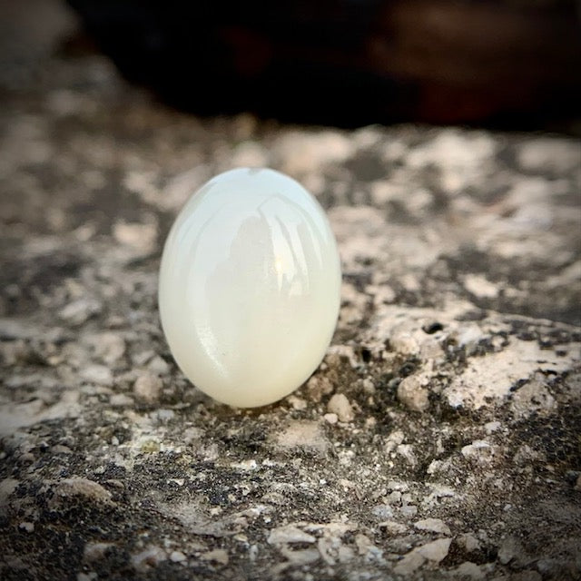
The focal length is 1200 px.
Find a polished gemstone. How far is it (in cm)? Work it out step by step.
Position in the image: (250, 286)
Edge pixels: (242, 406), (255, 170)
Apparent span = sqrt((255 - 242)^2 + (406 - 170)^2) = 236 px
Actual span ≈ 1.6 cm
Distance = focal length * actual span / apparent span = 1200 * 1.6 / 236 = 8.1 cm
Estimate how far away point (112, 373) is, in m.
0.092
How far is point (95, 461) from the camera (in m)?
0.082
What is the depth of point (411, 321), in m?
0.094
